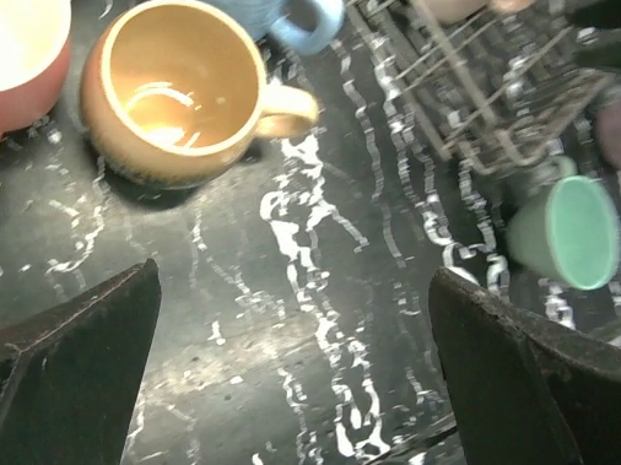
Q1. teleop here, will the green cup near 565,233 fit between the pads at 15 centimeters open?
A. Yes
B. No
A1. A

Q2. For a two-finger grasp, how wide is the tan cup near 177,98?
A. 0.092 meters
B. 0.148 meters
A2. A

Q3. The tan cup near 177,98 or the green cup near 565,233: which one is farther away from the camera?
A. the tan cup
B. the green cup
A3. B

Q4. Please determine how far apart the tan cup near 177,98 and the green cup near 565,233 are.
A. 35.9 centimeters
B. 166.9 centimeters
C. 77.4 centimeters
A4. A

